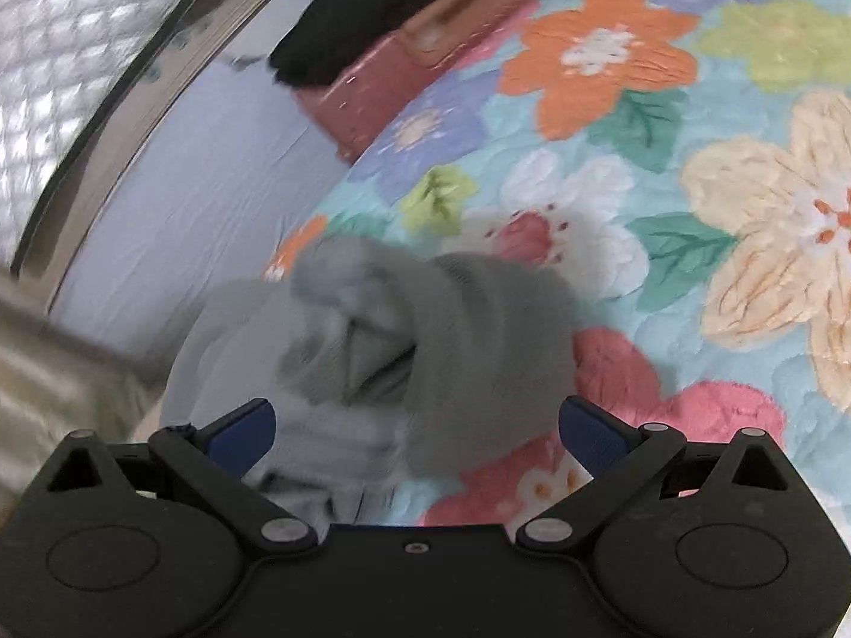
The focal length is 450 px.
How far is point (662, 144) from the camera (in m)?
0.211
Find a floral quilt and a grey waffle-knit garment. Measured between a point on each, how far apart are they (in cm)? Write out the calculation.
Floral quilt: pixel (681, 132), depth ≈ 20.5 cm
Grey waffle-knit garment: pixel (395, 366), depth ≈ 20.8 cm
Offset across the image ≈ 20.4 cm
Depth offset = 20.8 − 20.5 = 0.3 cm
Distance = √(offset across the image² + depth offset²) = √(20.4² + 0.3²) = 20.4 cm
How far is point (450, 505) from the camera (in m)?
0.205
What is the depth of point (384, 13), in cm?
39.9
